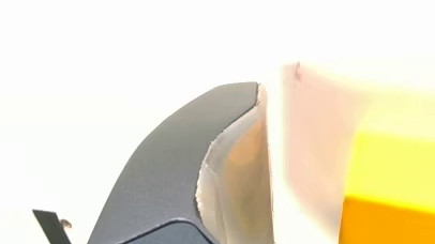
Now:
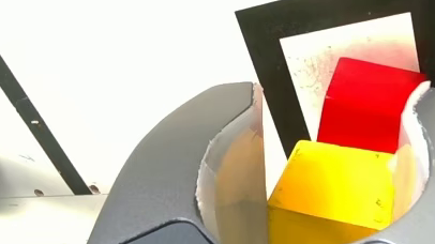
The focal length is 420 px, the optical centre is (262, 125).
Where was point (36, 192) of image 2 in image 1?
out of view
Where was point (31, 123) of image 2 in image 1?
out of view
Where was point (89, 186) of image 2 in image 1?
out of view
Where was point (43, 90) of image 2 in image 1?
out of view
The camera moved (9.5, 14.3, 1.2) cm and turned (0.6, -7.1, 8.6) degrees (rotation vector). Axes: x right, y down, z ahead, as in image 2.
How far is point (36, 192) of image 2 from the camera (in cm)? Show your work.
Same point in image 1: out of view, so can't triangulate
Estimated depth ≈ 34.7 cm
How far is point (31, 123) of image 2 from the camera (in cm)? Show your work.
Same point in image 1: out of view, so can't triangulate
Estimated depth ≈ 30.0 cm
